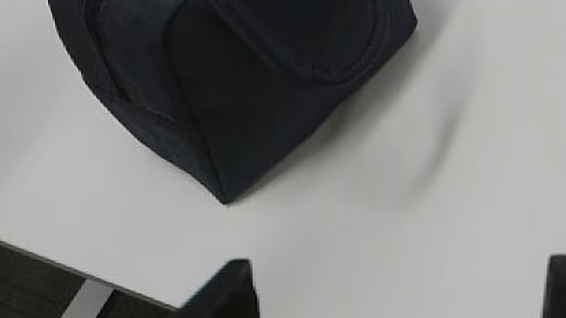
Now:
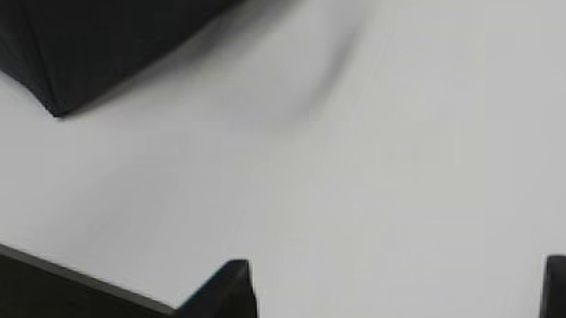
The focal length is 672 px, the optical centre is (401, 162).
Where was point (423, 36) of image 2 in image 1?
[520, 105]
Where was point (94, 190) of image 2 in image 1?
[260, 266]
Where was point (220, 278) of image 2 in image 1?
on the gripper
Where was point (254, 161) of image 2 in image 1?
[383, 235]
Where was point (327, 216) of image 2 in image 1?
[446, 283]
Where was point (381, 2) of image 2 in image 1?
[480, 74]
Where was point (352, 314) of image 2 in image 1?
out of view
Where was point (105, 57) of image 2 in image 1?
[259, 154]
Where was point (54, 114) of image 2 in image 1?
[222, 202]
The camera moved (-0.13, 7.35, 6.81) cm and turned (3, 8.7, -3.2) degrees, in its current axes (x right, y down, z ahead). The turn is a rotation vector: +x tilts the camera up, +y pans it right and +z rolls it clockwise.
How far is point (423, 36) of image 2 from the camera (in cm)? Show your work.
Match in image 1: (520, 105)
Lens distortion: small
With the camera's turn undone = (520, 105) rotated by (-3, -8.7, 3.2) degrees = (419, 145)
Parallax in y = 145 − 36 = 109 px
Pixels from centre = 145 − 162 = -17 px
Depth = (focal length × move down − pixels from centre × move ahead) / parallax = (672 × 7.35 − (-17) × 6.81) / 109 = (4939.2 − (-115.77)) / 109 = 5054.97 / 109 = 46.4 cm
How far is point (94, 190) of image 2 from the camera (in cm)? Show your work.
Match in image 1: (260, 266)
Lens distortion: small
With the camera's turn undone = (260, 266) rotated by (-3, -8.7, 3.2) degrees = (140, 297)
Parallax in y = 297 − 190 = 107 px
Pixels from centre = 297 − 162 = 135 px
Depth = (focal length × move down − pixels from centre × move ahead) / parallax = (672 × 7.35 − 135 × 6.81) / 107 = (4939.2 − 919.35) / 107 = 4019.85 / 107 = 37.6 cm
